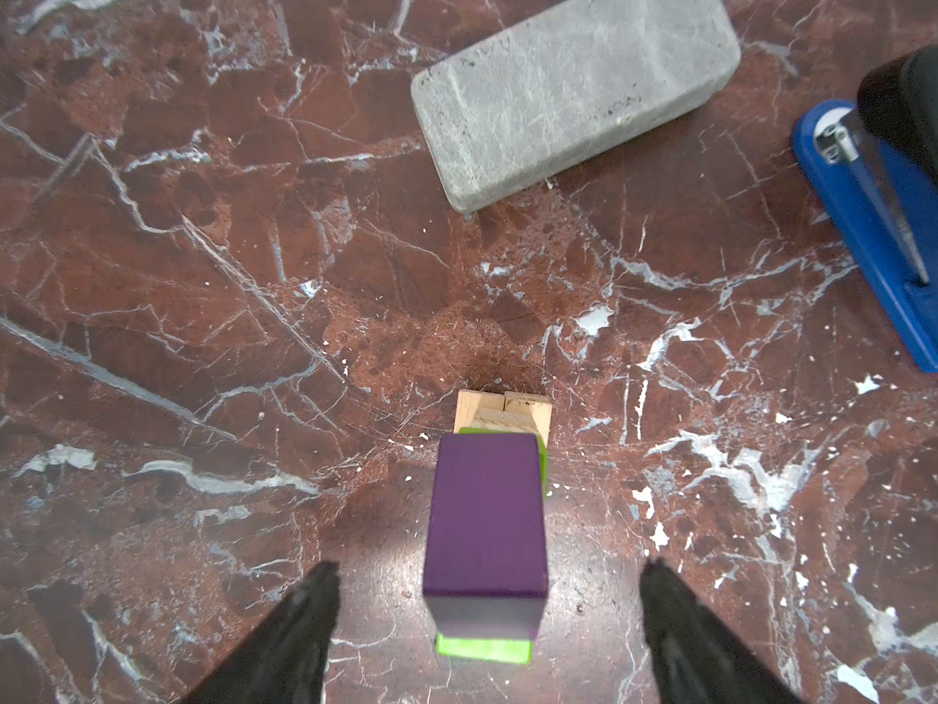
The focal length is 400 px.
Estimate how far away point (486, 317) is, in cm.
23.8
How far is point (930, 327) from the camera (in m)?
0.214
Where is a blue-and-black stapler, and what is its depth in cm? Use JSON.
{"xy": [925, 244], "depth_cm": 19.5}
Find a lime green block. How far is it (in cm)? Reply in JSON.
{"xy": [482, 648], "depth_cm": 12.0}
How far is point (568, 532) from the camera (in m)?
0.235
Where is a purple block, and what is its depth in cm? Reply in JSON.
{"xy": [486, 517], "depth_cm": 10.1}
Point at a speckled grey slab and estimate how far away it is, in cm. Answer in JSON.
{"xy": [576, 91], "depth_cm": 20.2}
